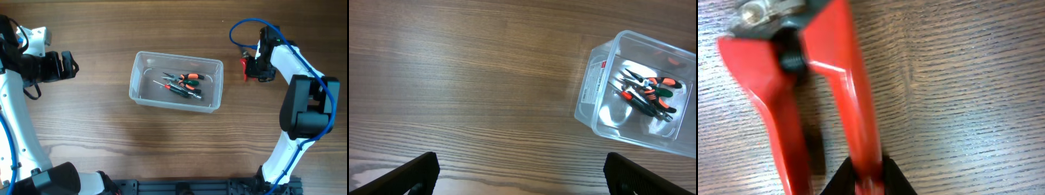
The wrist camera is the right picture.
[request] Work out whether the metal pivot at 761,8 or the surface at 1003,162 is the more distant one.
1. the metal pivot at 761,8
2. the surface at 1003,162
[reply] 2
[request] More than 10 cm between the camera and the surface at 866,73?
1. Yes
2. No
[reply] 2
[request] For the log: distance between the metal pivot at 761,8 and the surface at 943,14?
1. 3.4 cm
2. 34.8 cm
3. 16.0 cm
4. 7.3 cm
[reply] 4
[request] What is the distance between the camera and the surface at 857,182?
1. 8.2 cm
2. 3.8 cm
[reply] 1
[request] Distance of the surface at 797,105 relative to the surface at 724,56?
1. 7.5 cm
2. 16.5 cm
3. 3.4 cm
[reply] 3
[request] So how far away from us is the surface at 797,105 in this picture?
1. 17.7 cm
2. 8.8 cm
[reply] 2
